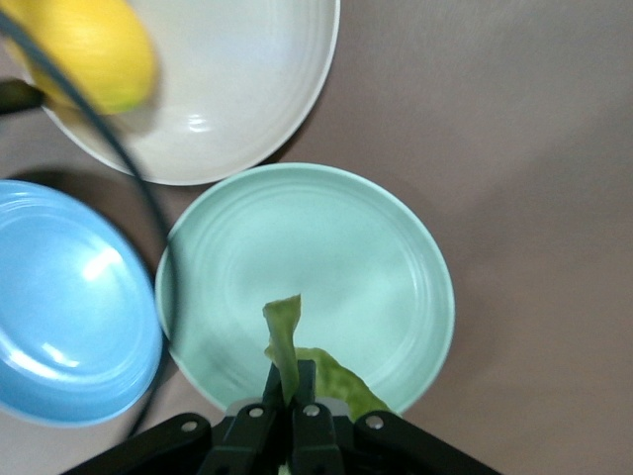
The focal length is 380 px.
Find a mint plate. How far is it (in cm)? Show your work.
Location: (326, 256)
Opposite edges: (157, 285), (453, 290)
Apparent size = sqrt((453 - 157)**2 + (290 - 285)**2) = 296 px
True size ~ 19.1 cm
Distance = focal length * true size / apparent size = 380 * 19.1 / 296 = 24.5 cm
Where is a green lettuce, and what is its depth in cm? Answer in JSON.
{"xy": [285, 332], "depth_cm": 15.5}
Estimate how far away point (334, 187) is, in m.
0.24
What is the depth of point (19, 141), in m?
0.28
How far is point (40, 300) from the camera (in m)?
0.30
